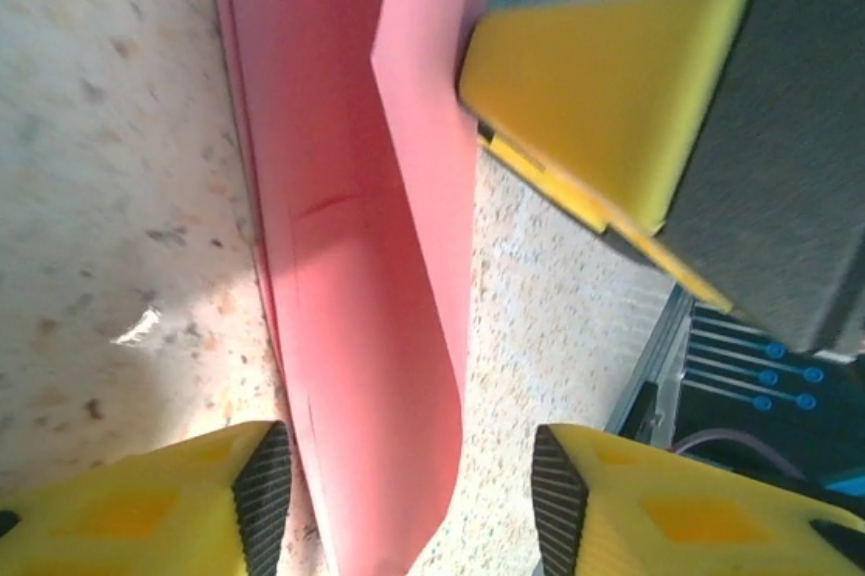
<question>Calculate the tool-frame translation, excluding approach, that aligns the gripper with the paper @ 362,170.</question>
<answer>left 0.4 in; up 1.2 in</answer>
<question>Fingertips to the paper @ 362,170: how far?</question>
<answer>2.1 in</answer>
